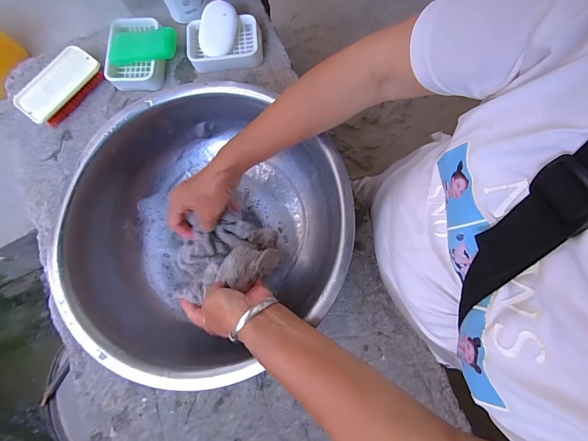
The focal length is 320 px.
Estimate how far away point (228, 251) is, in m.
0.402
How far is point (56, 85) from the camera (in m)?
0.509
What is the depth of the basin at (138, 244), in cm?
44.1
